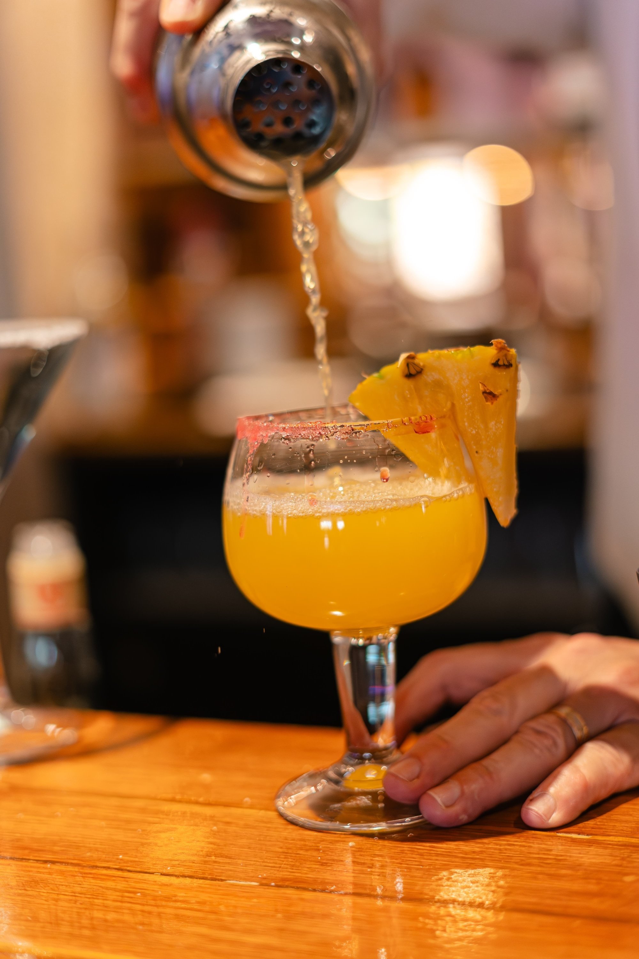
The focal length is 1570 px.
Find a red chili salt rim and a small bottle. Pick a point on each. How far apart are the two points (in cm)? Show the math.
Red chili salt rim: pixel (324, 426), depth ~ 59.4 cm
Small bottle: pixel (49, 618), depth ~ 79.8 cm
Gap across the image ~ 16.6 cm
Depth gap = 79.8 - 59.4 = 20.4 cm
Total distance = sqrt(gap across the image**2 + depth gap**2) = sqrt(16.6**2 + 20.4**2) = 26.3 cm
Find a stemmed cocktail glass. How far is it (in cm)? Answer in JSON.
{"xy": [352, 573], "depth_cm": 59.8}
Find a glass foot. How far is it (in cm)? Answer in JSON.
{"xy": [346, 801], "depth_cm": 59.9}
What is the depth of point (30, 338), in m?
0.72
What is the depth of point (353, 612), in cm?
60.4
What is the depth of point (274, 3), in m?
0.69
